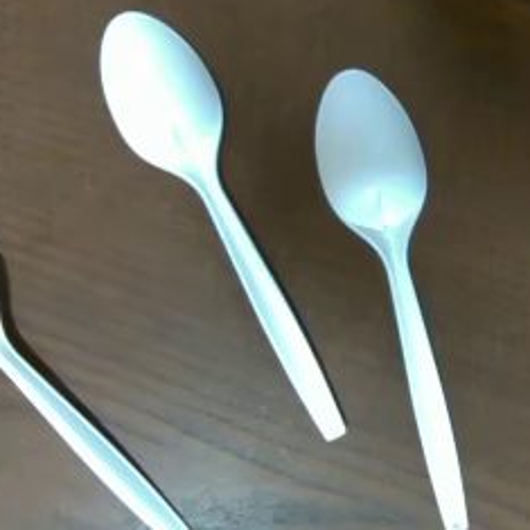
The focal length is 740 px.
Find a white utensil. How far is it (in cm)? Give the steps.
Location: (165, 109)
Edge pixels: (120, 14), (332, 438)
Size in the image = sqrt((332 - 120)**2 + (438 - 14)**2) = 474 px
True size ~ 16.8 cm
Distance = focal length * true size / size in the image = 740 * 16.8 / 474 = 26.2 cm
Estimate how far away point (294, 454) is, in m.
0.27
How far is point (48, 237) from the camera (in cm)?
26.2
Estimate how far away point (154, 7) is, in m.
0.26
